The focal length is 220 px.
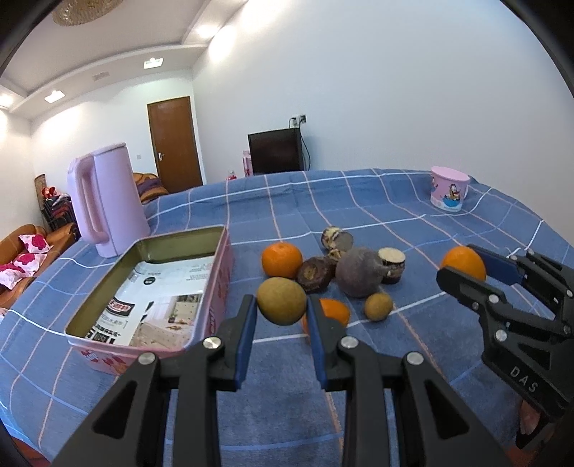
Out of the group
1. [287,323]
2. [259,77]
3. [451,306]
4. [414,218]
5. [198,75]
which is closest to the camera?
[287,323]

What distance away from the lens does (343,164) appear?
1452mm

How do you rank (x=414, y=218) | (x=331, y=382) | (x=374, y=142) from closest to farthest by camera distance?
(x=331, y=382) → (x=414, y=218) → (x=374, y=142)

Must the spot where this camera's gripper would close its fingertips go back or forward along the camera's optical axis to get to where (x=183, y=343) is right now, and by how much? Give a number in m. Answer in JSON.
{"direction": "forward", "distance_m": 0.038}

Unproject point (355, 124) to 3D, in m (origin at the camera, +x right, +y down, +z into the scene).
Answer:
(0.490, -0.790, 1.222)

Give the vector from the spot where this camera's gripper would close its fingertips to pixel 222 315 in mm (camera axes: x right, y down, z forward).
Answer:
(-54, 31, 65)

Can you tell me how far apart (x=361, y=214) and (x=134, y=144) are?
4.255 m

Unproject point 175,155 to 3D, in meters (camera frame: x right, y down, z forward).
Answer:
(-2.024, -1.730, 3.636)

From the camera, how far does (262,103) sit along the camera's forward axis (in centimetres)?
188.6

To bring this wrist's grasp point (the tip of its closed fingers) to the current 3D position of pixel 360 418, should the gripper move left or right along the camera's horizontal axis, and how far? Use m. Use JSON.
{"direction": "right", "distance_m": 0.022}

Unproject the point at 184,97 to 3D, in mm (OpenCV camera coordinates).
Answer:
(-1883, -2884, 3274)

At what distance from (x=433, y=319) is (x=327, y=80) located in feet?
5.393

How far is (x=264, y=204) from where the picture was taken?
0.440 metres

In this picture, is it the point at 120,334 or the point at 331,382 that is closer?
the point at 331,382

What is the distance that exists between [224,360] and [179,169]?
446.0 centimetres

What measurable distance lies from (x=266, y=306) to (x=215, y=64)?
11.835 feet

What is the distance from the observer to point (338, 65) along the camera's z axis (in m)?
1.078

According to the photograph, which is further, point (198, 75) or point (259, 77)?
point (198, 75)

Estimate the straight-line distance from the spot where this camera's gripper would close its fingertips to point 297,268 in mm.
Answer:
106

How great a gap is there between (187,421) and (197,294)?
0.668 ft

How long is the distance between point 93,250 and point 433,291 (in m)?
0.599

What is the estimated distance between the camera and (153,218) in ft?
1.486

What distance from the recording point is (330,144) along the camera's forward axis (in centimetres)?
146.9

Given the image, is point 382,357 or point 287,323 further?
point 287,323

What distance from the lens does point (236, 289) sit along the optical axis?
0.235 meters

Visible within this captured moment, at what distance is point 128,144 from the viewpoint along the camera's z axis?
2.948 metres

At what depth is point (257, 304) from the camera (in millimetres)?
115
